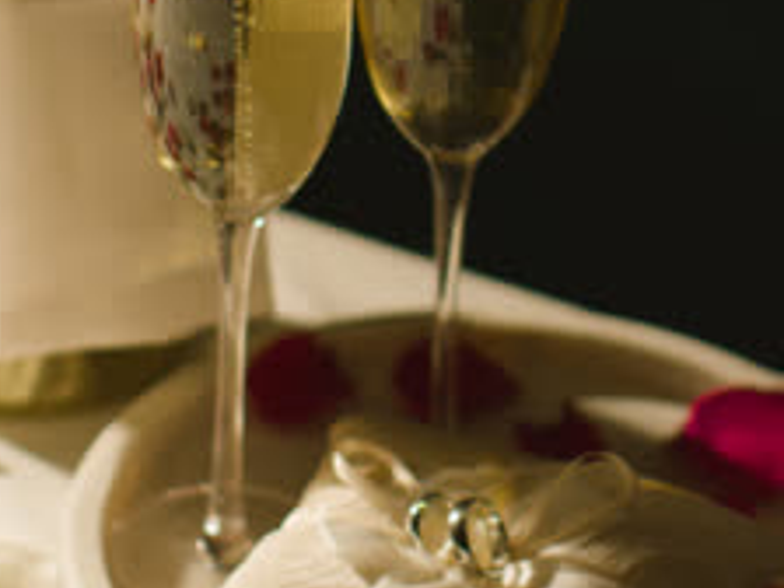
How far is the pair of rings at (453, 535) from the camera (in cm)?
122.7
